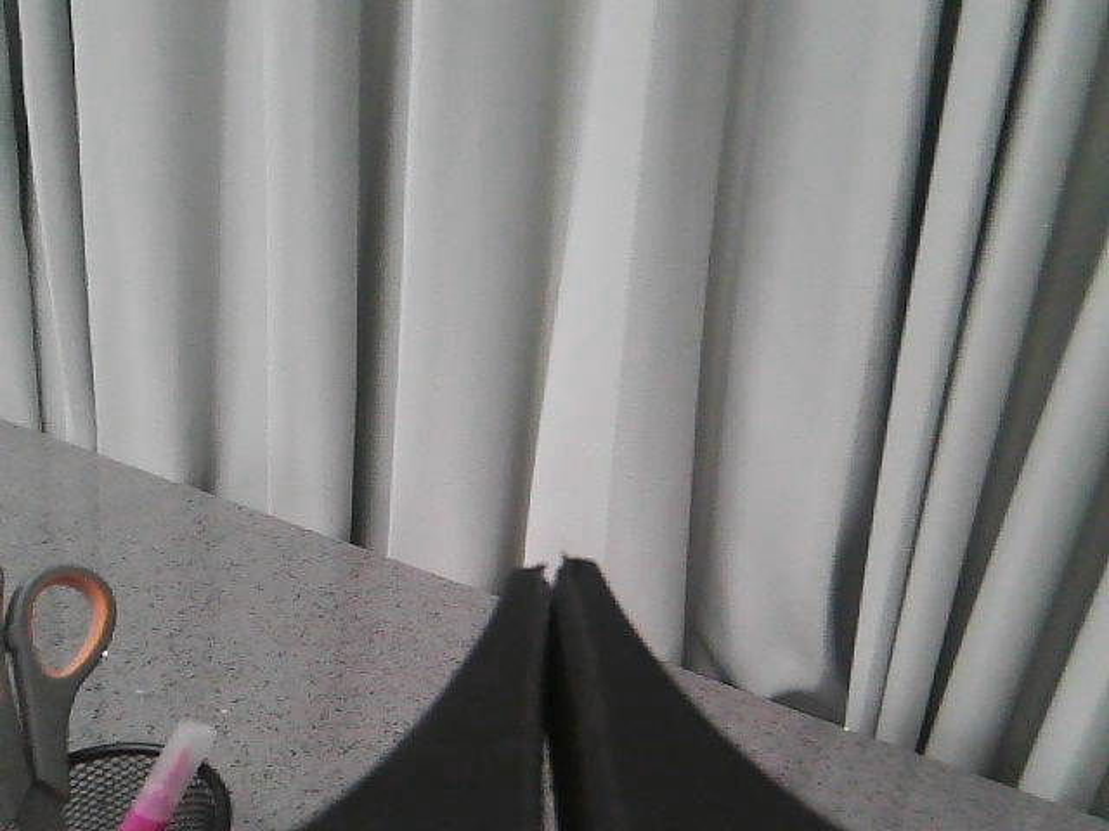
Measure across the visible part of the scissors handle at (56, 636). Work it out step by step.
Actual span ≈ 6.9 cm
Opposite edges: (26, 746), (75, 567)
Apparent span = √((75 − 26)² + (746 − 567)²) = 186 px
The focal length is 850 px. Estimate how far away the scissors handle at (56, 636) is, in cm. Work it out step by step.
Distance from the camera = focal length × actual span / apparent span = 850 × 6.9 / 186 = 31.5 cm
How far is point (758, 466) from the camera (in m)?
0.588
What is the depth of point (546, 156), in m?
0.585
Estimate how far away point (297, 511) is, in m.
0.712
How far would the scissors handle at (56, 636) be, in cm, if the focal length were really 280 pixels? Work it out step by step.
Distance from the camera = focal length × actual span / apparent span = 280 × 6.9 / 186 = 10.4 cm
